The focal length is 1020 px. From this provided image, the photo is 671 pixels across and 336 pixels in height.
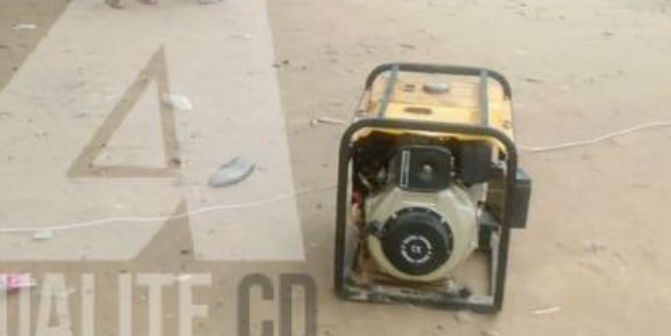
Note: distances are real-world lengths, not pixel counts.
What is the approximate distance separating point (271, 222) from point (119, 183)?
26.3 inches

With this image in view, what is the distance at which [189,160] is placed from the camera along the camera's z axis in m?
4.12

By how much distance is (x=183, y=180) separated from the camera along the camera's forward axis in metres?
3.93

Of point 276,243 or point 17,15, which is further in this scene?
point 17,15

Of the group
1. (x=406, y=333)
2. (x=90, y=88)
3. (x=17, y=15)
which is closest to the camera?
(x=406, y=333)

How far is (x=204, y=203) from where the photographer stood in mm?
3745

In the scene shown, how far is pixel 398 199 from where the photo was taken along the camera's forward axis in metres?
2.92

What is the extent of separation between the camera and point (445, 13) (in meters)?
6.45

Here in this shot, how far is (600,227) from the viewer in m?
3.69

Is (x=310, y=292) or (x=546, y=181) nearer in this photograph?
(x=310, y=292)

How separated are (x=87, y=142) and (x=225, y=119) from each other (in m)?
0.64

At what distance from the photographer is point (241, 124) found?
4.49 metres

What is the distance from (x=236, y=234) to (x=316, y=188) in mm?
501

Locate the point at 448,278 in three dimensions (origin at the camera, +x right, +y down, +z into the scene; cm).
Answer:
(34, 33, 313)

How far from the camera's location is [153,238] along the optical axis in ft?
11.3

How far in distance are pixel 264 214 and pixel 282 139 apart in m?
0.74

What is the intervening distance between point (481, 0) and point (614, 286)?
3.83m

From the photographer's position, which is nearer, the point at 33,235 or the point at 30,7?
the point at 33,235

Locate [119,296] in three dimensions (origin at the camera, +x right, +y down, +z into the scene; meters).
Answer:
(-0.65, 0.39, 3.08)

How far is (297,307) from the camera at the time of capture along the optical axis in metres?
3.08

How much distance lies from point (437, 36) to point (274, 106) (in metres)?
1.57

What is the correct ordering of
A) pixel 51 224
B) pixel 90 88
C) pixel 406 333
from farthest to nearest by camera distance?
pixel 90 88 > pixel 51 224 > pixel 406 333

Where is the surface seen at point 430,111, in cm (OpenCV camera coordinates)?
(28, -16, 297)
